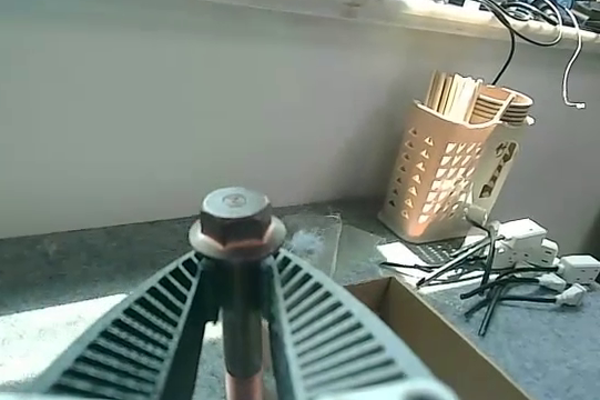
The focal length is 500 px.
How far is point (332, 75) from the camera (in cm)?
57.6
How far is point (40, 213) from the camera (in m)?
0.485
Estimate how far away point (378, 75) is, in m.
0.611
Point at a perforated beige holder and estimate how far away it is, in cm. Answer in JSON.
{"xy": [440, 148], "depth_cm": 55.4}
